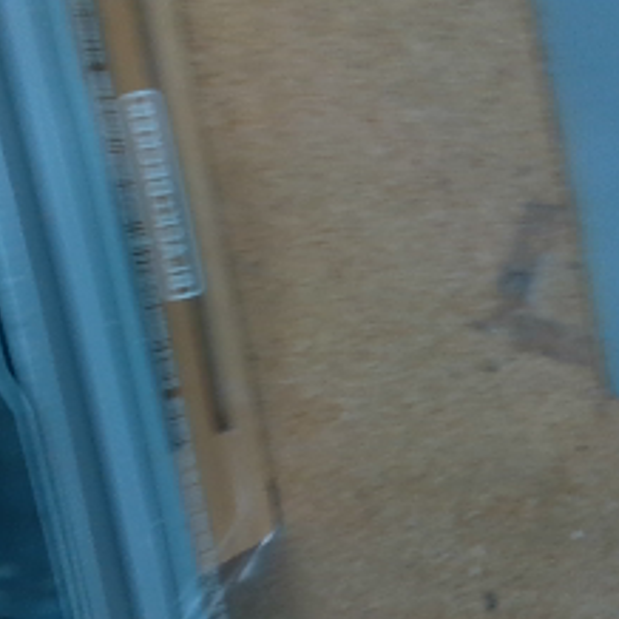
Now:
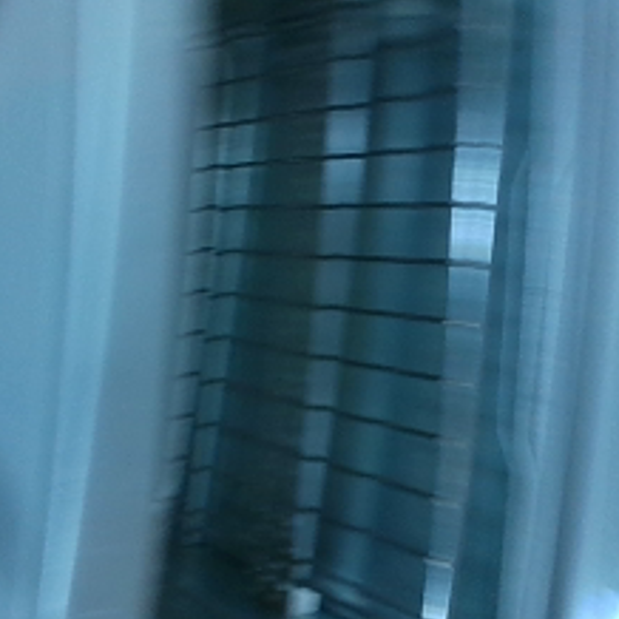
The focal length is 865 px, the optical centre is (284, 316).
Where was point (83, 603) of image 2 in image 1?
out of view
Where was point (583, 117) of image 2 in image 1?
out of view
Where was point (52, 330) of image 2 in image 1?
out of view
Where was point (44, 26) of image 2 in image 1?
out of view
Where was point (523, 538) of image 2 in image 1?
[49, 475]
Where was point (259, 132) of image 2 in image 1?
out of view
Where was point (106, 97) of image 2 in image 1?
out of view
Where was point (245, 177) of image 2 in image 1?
out of view
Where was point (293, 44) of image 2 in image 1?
out of view
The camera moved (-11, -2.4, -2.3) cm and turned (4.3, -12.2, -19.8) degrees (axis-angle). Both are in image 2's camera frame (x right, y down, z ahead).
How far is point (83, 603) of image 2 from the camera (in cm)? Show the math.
Same point in image 1: out of view, so can't triangulate
Depth ≈ 20.8 cm
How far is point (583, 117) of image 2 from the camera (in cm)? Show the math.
Same point in image 1: out of view, so can't triangulate
Depth ≈ 29.4 cm
